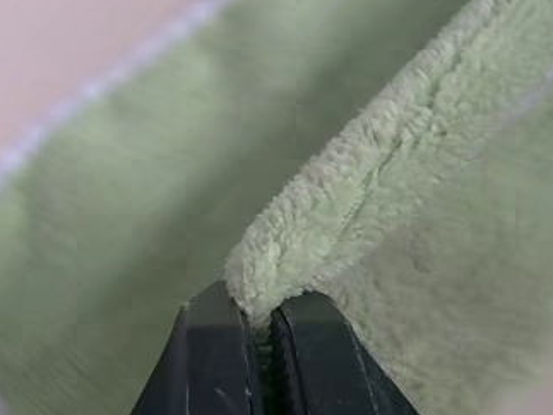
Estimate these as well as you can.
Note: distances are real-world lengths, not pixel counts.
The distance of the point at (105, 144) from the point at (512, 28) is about 4.0 inches.
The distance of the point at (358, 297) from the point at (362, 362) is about 1.4 inches.
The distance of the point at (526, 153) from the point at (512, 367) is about 1.5 inches.
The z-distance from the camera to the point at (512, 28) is 4.1 inches.
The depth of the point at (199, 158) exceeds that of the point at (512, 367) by 2.2 inches.
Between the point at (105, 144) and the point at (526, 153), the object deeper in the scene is the point at (105, 144).
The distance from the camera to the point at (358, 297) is 4.2 inches.
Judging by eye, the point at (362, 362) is 2.9 inches from the camera.
